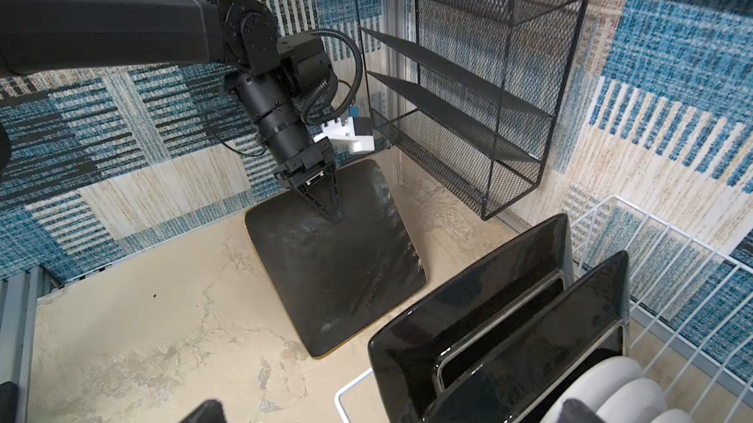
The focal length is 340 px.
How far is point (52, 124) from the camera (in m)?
0.51
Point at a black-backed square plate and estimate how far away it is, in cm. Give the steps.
Position in the image: (344, 270)
Endpoints: (274, 287), (404, 225)
Apparent span = sqrt((404 - 274)^2 + (287 - 225)^2) = 144 px
True span: about 20.1 cm
Depth = focal length * true span / apparent span = 340 * 20.1 / 144 = 47.5 cm
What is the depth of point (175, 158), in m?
0.63
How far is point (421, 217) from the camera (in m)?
0.65
